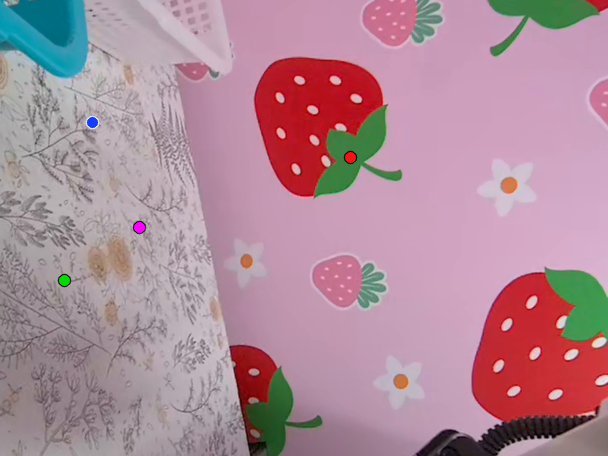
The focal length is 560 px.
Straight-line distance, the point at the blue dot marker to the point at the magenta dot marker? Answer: 10.0 centimeters.
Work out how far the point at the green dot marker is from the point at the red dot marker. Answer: 45.6 centimeters.
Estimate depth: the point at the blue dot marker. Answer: 49.7 centimeters.
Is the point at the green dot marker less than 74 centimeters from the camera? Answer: Yes.
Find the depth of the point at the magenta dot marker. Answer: 53.6 centimeters.
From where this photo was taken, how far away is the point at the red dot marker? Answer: 76.8 centimeters.
